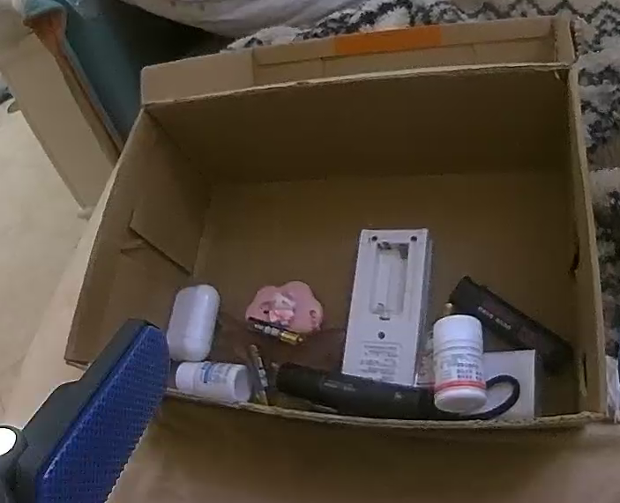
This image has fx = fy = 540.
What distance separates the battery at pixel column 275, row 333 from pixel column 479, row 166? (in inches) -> 6.9
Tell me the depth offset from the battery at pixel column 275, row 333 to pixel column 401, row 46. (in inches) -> 3.9
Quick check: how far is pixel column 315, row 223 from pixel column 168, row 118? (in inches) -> 5.0
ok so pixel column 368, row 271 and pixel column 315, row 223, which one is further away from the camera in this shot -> pixel column 315, row 223
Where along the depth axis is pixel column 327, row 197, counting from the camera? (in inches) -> 15.5
